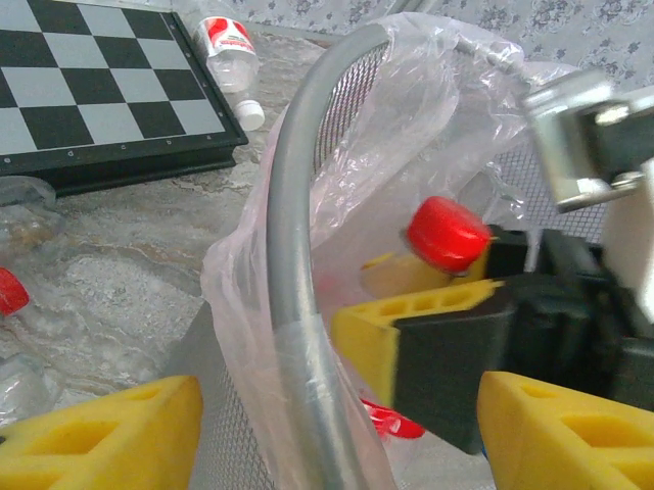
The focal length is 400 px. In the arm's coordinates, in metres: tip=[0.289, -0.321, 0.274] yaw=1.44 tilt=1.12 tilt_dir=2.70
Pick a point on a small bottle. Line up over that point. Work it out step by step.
Small bottle: at (223, 41)
Going straight down, the gripper lands at: (145, 469)
Gap right in the image ≈ -0.031 m (measured parallel to the ground, though from here the point appears right of the landing spot)
Gap up in the image ≈ 0.395 m
Image right, in the arm's axes = (cos(yaw), sin(yaw)) = (cos(1.44), sin(1.44)) = (0.130, 0.991)
Image up, in the arm's axes = (-sin(yaw), cos(yaw)) = (-0.991, 0.130)
Move = gap right · image right + gap up · image up = -0.031 · (0.130, 0.991) + 0.395 · (-0.991, 0.130) = (-0.395, 0.021) m
Target = tip + move = (0.289, -0.321) + (-0.395, 0.021) = (-0.106, -0.300) m
Length of the move = √((-0.395)² + 0.021²) = 0.396 m
Lined up before moving (within 0.02 m)? 0.396 ≥ 0.02, so no
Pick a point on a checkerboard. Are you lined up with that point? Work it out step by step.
Checkerboard: at (109, 101)
Going straight down, the gripper lands at: (145, 469)
Gap right in the image ≈ -0.104 m
Gap up in the image ≈ 0.273 m
Image right, in the arm's axes = (cos(yaw), sin(yaw)) = (cos(1.44), sin(1.44)) = (0.130, 0.991)
Image up, in the arm's axes = (-sin(yaw), cos(yaw)) = (-0.991, 0.130)
Move = gap right · image right + gap up · image up = -0.104 · (0.130, 0.991) + 0.273 · (-0.991, 0.130) = (-0.284, -0.068) m
Target = tip + move = (0.289, -0.321) + (-0.284, -0.068) = (0.005, -0.389) m
Length of the move = √((-0.284)² + (-0.068)²) = 0.292 m
Lined up (within 0.02 m)? 0.292 ≥ 0.02, so no
